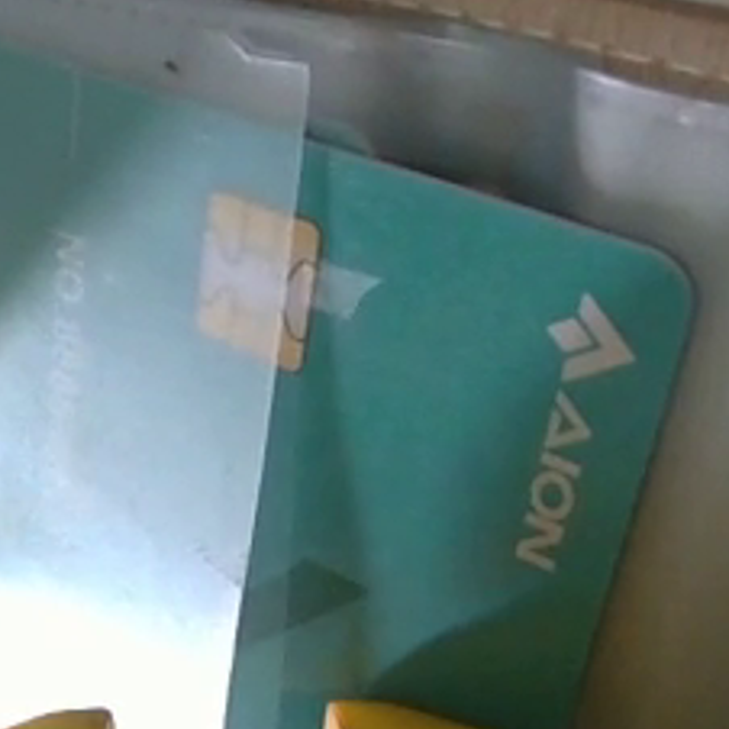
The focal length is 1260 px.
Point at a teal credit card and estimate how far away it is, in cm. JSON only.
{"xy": [469, 414], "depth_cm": 8.1}
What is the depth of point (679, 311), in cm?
7.2
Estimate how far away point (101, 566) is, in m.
0.105
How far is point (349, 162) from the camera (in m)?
0.079
